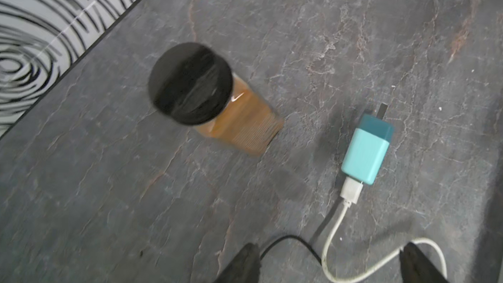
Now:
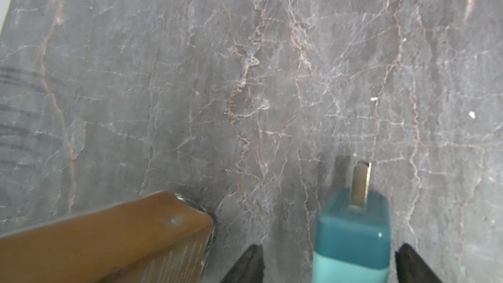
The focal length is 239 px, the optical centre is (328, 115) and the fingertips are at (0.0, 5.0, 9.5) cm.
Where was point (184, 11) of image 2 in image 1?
[298, 8]
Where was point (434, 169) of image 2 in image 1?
[415, 129]
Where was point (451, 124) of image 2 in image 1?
[429, 110]
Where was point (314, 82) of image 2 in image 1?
[363, 68]
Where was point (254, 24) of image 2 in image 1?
[338, 28]
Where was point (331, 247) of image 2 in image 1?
[365, 127]
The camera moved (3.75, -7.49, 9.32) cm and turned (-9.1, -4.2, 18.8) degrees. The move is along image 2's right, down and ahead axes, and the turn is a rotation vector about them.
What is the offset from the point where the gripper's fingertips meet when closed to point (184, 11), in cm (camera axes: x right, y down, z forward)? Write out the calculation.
Match in image 1: (298, 8)
Lens distortion: small
Corrected for the turn = (298, 8) rotated by (9.1, 4.2, -18.8) degrees = (272, -25)
Parallax in x = 272 - 184 = 88 px
Pixels from centre = 272 - 328 = -56 px
Depth = (focal length * move right - pixels from centre * move ahead) / parallax = (239 * 3.75 - (-56) * 9.32) / 88 = (896.25 - (-521.92)) / 88 = 1418.17 / 88 = 16.1 cm
Right of the camera ≈ -9.7 cm
Down from the camera ≈ -6.6 cm
Offset = (right, down, depth) - fingertips = (-9.7, -6.6, 16.1) - (0.0, 5.0, 9.5) = (-9.7, -11.6, 6.6) cm
Between the fingers? no
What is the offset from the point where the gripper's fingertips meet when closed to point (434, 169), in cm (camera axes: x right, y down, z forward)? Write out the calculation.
Match in image 1: (415, 129)
Lens distortion: small
Corrected for the turn = (415, 129) rotated by (9.1, 4.2, -18.8) degrees = (430, 58)
Parallax in y = 58 - 169 = -111 px
Pixels from centre = 58 - 115 = -57 px
Depth = (focal length * move down - pixels from centre * move ahead) / parallax = (239 * (-7.49) - (-57) * 9.32) / (-111) = (-1790.11 - (-531.24)) / (-111) = -1258.87 / (-111) = 11.3 cm
Right of the camera ≈ 5.1 cm
Down from the camera ≈ 2.4 cm
Offset = (right, down, depth) - fingertips = (5.1, 2.4, 11.3) - (0.0, 5.0, 9.5) = (5.1, -2.6, 1.8) cm
Between the fingers? no
